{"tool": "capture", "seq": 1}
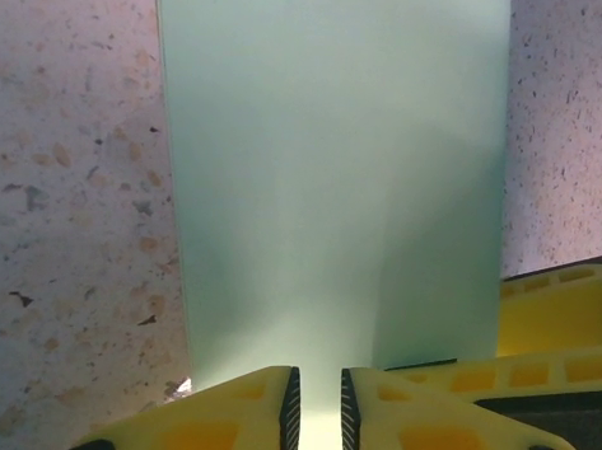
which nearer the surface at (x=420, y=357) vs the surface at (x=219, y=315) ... The surface at (x=219, y=315).
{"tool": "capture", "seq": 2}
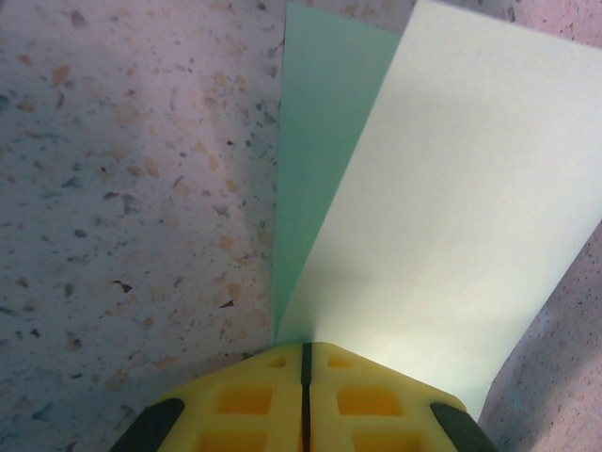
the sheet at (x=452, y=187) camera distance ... 11.3 centimetres.
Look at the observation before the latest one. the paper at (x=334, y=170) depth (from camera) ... 11.4 centimetres.
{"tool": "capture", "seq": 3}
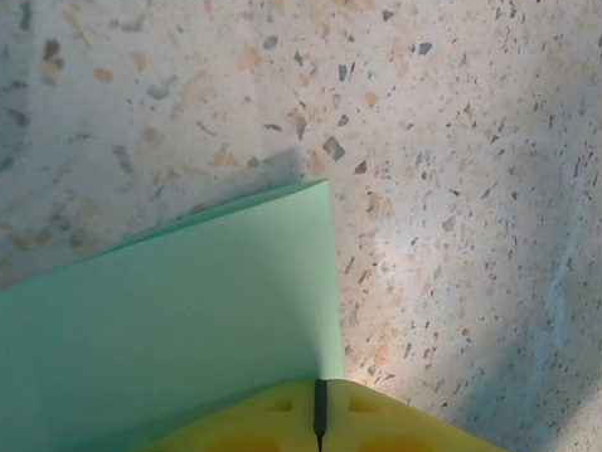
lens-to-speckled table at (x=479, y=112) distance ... 10.8 centimetres.
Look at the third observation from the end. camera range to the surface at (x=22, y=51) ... 7.0 centimetres.
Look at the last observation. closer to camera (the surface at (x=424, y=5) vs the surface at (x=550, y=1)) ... The surface at (x=424, y=5).
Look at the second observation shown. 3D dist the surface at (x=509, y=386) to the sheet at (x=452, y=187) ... 11.4 centimetres.
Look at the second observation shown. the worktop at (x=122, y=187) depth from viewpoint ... 6.3 centimetres.
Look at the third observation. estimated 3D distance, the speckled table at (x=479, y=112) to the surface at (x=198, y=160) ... 6.8 centimetres.
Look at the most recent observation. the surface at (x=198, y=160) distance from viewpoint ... 7.0 centimetres.
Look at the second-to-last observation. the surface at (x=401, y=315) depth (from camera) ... 11.3 centimetres.
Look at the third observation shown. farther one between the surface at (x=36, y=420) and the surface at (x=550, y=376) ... The surface at (x=550, y=376).
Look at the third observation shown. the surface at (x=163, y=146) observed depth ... 6.6 centimetres.
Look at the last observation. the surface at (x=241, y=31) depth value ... 6.9 centimetres.
